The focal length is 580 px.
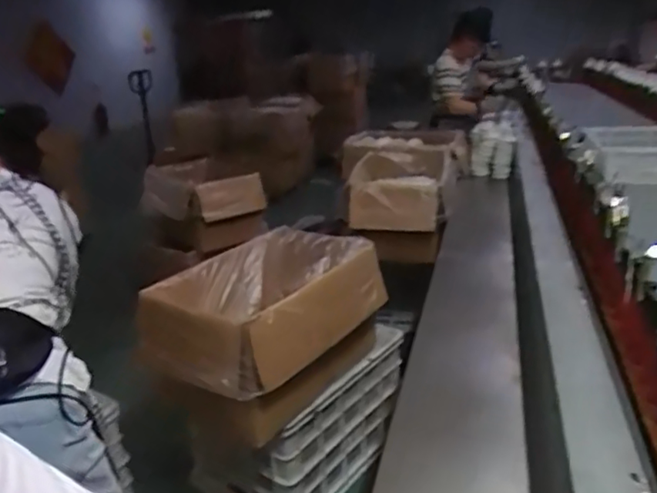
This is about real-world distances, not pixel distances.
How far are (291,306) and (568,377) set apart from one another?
740mm

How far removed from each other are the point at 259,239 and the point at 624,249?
115.1cm

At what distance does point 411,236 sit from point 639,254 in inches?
59.53

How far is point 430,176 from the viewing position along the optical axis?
2.668 meters

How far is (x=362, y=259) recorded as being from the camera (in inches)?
72.25

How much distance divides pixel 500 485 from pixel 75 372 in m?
1.558

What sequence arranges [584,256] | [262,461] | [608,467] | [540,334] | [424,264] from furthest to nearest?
[424,264], [262,461], [584,256], [540,334], [608,467]

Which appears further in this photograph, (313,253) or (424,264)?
(424,264)

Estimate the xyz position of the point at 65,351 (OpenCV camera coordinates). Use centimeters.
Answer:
(-43.6, 17.4, 96.5)

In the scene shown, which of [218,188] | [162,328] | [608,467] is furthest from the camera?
[218,188]

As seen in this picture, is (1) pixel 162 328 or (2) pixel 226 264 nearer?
(1) pixel 162 328

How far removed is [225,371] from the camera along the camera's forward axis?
1431 millimetres

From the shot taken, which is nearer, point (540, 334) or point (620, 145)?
point (540, 334)

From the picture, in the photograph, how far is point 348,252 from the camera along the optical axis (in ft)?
6.068

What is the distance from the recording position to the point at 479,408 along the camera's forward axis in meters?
2.176

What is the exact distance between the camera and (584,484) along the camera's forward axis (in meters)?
0.739

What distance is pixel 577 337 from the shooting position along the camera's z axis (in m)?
1.153

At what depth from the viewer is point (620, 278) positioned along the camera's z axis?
45.29 inches

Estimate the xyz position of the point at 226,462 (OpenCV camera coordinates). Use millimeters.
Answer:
(-336, 708, 1907)

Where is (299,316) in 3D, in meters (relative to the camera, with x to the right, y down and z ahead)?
(-0.079, 0.191, 1.577)

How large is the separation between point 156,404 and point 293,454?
0.675 m

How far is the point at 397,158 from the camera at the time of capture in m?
2.790

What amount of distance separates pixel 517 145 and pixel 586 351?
5.810 feet
